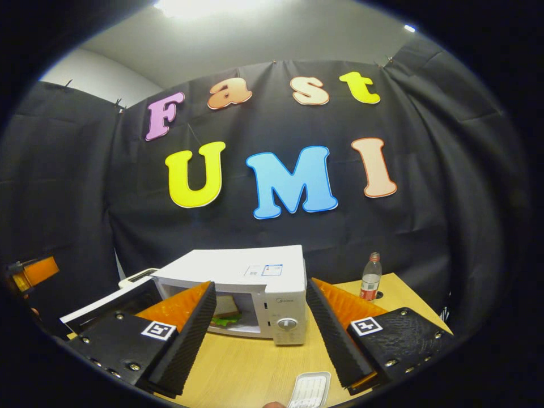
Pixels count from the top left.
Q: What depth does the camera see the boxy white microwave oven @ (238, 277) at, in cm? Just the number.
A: 37.7
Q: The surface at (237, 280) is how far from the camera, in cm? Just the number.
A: 36.4
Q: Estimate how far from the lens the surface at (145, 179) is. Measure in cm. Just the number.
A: 76.2
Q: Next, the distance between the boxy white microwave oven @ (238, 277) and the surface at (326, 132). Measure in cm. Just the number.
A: 71.1
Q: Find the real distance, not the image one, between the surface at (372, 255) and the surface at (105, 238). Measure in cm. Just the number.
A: 125.5
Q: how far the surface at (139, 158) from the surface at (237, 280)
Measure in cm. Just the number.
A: 89.6
